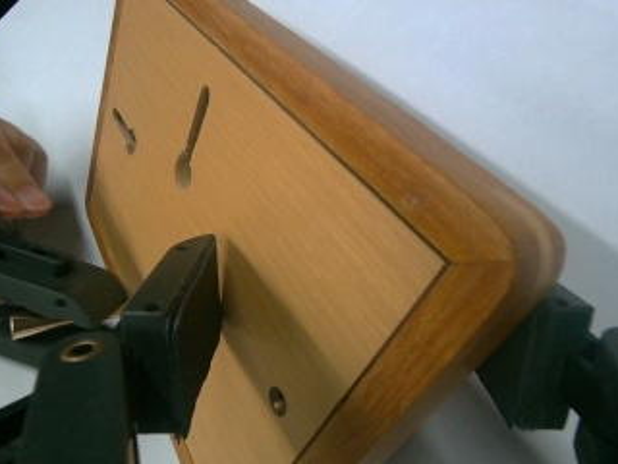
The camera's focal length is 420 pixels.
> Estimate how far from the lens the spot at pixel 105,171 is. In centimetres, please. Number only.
19.7
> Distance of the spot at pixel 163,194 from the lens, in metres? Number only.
0.151
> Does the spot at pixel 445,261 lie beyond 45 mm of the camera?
Yes.
